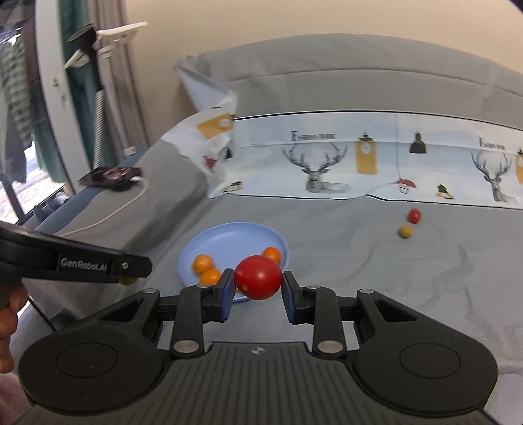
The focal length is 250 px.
[request] For the blue plate located at (229, 242) to reach the red tomato located at (257, 276), which depth direction relative to the camera is needed: farther or closer?
[reply] Closer.
[request] To reach the yellow-green round fruit located at (405, 230), which way would the blue plate located at (229, 242) need to slide across the image, right or left?
[reply] Right.
[request] is the red tomato located at (257, 276) more than 6 cm across
[reply] No.
[request] Against the yellow-green round fruit located at (405, 230), is the red tomato located at (257, 276) nearer to or farther from the camera? Reply closer or farther.
[reply] Closer.
[request] Looking at this image, is the yellow-green round fruit located at (405, 230) placed to the right or the left of the red tomato located at (257, 276)?
[reply] Right.
